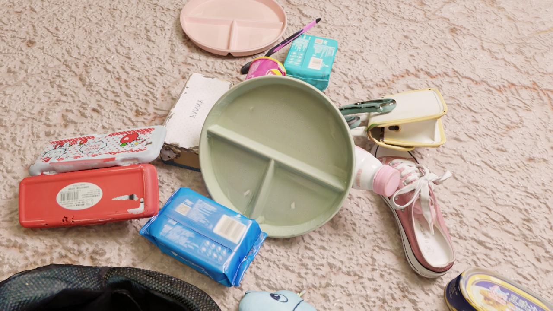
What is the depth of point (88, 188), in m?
0.533
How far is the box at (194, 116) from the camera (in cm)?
67.1
